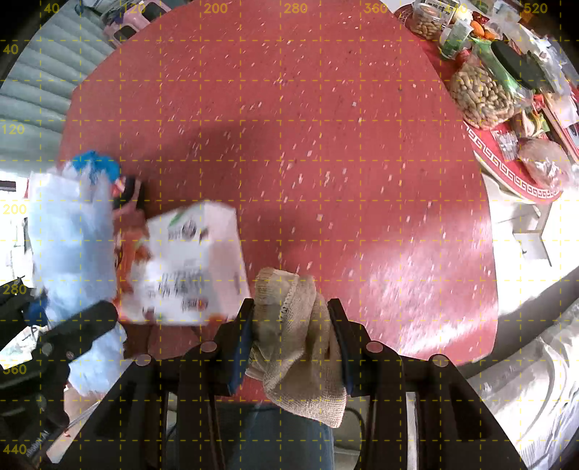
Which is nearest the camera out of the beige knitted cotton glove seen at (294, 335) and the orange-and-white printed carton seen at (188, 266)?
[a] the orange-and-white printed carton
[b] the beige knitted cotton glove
[b] the beige knitted cotton glove
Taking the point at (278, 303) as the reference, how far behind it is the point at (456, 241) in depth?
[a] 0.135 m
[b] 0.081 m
[b] 0.081 m
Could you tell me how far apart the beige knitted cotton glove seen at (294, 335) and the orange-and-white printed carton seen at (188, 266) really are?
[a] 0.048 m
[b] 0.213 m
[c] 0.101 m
[c] 0.101 m
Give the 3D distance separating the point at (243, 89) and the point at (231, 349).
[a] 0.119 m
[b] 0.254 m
[b] 0.254 m
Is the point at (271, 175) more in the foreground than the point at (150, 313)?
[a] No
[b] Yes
[a] No
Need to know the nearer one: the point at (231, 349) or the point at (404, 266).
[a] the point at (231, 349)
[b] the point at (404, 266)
[a] the point at (231, 349)
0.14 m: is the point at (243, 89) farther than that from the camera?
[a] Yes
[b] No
[a] Yes
